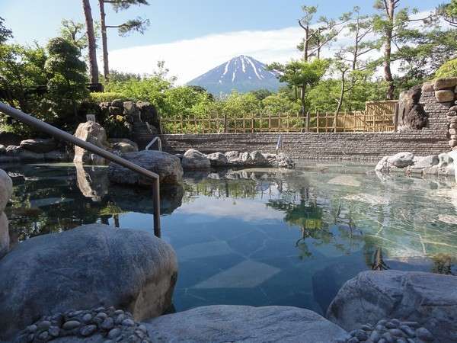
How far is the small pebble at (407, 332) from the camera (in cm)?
152.4
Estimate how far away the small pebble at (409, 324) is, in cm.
159.3
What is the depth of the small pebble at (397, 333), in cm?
149.8
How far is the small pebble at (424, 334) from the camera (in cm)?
149.9
